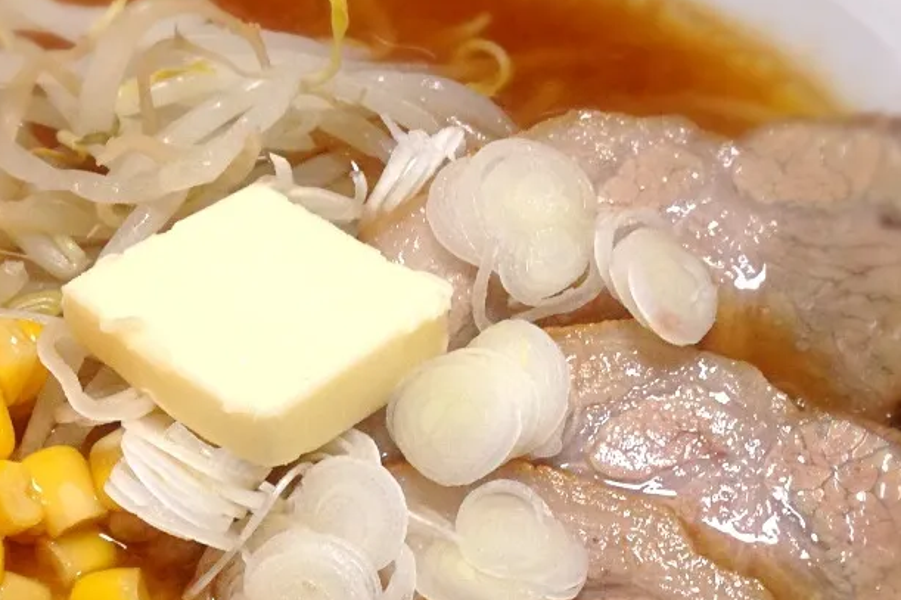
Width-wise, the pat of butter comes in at 28 mm.
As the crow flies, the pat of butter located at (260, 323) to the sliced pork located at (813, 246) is 62 mm.
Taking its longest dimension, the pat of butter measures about 40 mm.
